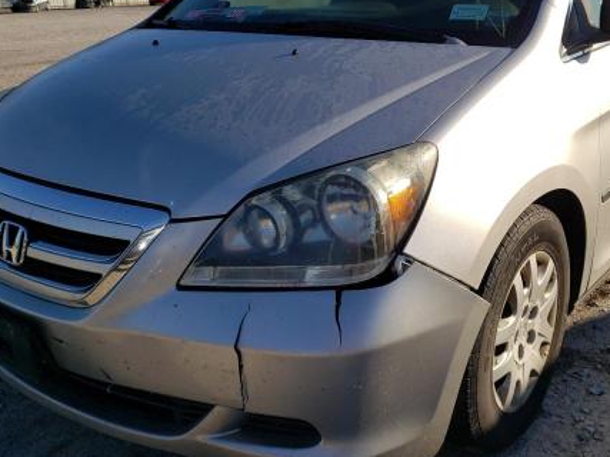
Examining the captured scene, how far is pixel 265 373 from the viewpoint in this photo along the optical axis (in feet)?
5.32

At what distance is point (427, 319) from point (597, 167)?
1.03m

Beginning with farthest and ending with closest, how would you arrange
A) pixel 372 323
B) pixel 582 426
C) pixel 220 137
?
pixel 582 426
pixel 220 137
pixel 372 323

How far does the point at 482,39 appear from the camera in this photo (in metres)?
2.23

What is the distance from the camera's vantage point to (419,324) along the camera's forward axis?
1653mm

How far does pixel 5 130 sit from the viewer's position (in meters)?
2.24

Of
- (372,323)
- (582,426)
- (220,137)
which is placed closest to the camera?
(372,323)

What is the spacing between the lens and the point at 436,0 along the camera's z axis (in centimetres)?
252

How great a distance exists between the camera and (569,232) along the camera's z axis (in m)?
2.39

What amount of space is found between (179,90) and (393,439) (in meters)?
1.16

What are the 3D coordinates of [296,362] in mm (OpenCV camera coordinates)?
(-17, 282, 1588)

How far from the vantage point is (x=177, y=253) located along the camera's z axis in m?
1.68

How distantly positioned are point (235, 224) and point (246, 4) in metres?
1.55

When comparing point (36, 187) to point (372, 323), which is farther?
point (36, 187)

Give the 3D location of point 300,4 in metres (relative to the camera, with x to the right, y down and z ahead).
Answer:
(-0.02, -0.87, 2.83)

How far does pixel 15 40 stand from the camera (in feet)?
58.2

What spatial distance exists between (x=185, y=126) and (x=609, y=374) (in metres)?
1.75

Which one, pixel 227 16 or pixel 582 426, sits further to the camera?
pixel 227 16

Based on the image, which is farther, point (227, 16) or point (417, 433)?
point (227, 16)

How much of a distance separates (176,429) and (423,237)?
74 centimetres

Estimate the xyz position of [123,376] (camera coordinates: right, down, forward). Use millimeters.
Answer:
(-423, 344, 1775)

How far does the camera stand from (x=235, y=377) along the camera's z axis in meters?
1.65

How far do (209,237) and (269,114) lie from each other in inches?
17.0
